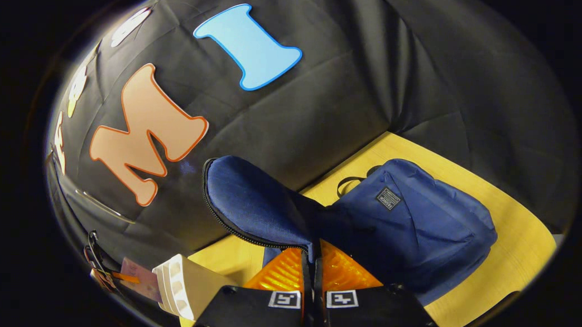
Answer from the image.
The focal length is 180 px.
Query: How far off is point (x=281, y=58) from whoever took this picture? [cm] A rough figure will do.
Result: 34 cm.
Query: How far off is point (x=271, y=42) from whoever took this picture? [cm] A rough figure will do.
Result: 32 cm.
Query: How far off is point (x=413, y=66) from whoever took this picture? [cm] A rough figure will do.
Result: 35 cm.
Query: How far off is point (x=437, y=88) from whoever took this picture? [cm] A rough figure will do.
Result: 36 cm.
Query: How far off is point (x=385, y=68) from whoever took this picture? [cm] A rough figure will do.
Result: 36 cm.
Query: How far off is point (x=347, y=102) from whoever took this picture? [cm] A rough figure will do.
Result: 41 cm.
